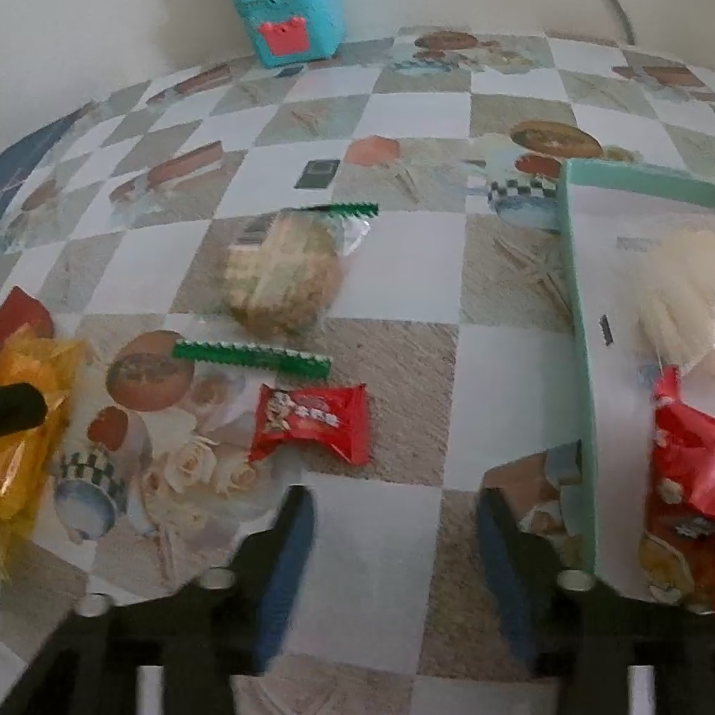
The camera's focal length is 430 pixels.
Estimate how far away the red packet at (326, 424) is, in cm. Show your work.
Actual size ≈ 3.7 cm
Endpoints: (255, 424), (368, 424)
Size in the image = 368 - 255 = 113 px
Distance from the camera = focal length * actual size / size in the image = 430 * 3.7 / 113 = 14.1 cm
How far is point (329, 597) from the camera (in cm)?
12.3
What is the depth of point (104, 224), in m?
0.225
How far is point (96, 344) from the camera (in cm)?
18.1
